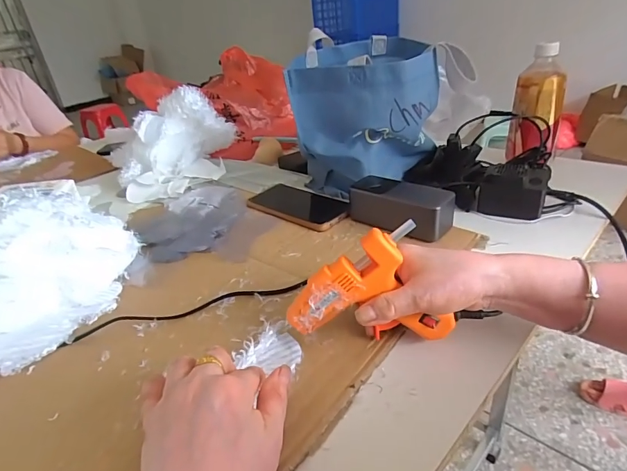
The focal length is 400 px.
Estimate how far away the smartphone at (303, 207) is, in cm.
60.3
